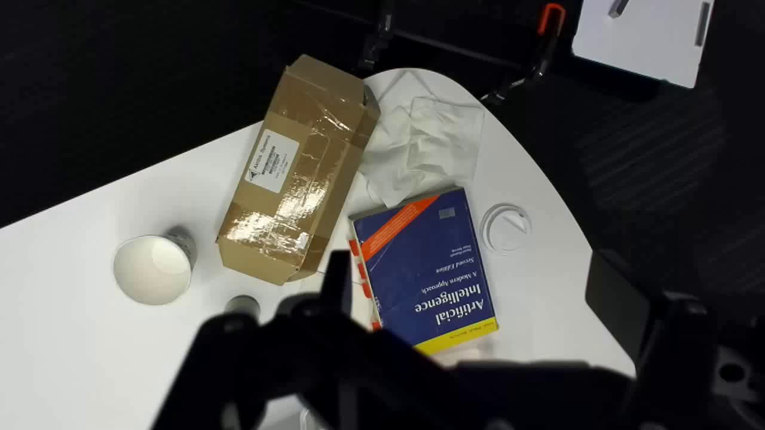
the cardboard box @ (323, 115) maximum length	31.9 centimeters
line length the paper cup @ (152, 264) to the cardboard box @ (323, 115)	32.0 centimeters
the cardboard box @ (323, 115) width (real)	14.5 centimeters
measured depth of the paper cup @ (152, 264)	61.9 centimeters
